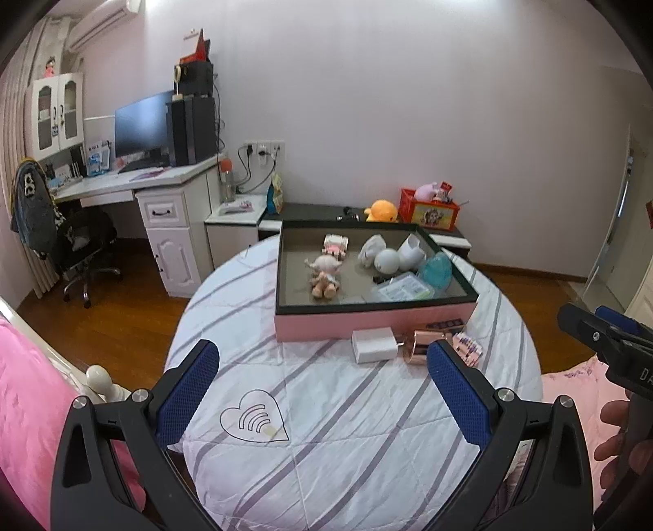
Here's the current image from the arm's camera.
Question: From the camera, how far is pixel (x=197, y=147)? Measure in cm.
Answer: About 108 centimetres

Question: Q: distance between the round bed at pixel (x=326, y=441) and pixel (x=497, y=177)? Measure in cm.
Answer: About 185 centimetres

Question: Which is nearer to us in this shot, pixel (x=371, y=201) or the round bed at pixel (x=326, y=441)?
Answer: The round bed at pixel (x=326, y=441)

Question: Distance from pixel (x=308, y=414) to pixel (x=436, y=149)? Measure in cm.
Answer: About 157 centimetres

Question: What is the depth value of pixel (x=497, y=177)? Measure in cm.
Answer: About 134 centimetres

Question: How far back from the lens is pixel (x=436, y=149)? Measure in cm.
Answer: About 130 centimetres

